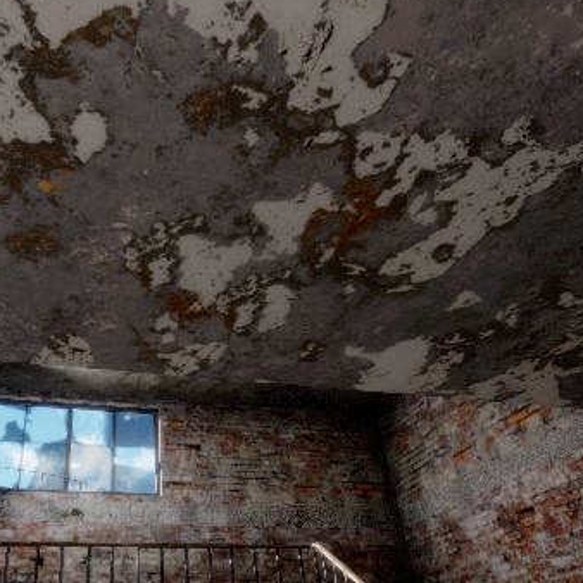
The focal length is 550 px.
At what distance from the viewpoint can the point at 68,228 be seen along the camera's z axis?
2.57 meters

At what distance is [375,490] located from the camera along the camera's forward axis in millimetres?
8498

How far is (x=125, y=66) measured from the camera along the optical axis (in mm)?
2052

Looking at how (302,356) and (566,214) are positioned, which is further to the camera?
(302,356)

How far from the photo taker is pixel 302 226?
284 centimetres

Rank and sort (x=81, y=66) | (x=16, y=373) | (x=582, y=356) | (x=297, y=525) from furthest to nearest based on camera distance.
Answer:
(x=297, y=525), (x=16, y=373), (x=582, y=356), (x=81, y=66)

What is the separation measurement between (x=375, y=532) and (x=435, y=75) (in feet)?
23.7

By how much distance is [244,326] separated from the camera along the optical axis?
3436 millimetres

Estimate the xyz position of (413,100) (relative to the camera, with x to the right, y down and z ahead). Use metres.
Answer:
(0.43, -0.70, 2.41)

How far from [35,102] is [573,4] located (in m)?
1.88

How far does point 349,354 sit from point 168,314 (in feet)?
4.36

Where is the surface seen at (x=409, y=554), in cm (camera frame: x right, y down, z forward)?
(173, 389, 804)

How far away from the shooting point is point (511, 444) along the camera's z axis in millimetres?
6859

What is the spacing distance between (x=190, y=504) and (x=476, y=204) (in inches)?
229

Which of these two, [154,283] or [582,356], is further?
[582,356]

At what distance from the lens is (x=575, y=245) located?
10.9 feet

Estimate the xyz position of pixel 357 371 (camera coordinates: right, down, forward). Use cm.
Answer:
(46, 60, 410)

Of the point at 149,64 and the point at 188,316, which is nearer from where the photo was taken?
the point at 149,64

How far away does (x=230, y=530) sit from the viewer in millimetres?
7170

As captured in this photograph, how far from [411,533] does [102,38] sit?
26.1ft

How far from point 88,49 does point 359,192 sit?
4.29 feet

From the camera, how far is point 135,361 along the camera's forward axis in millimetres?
3562

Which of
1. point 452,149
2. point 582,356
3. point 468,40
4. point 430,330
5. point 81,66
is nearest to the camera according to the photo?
point 81,66
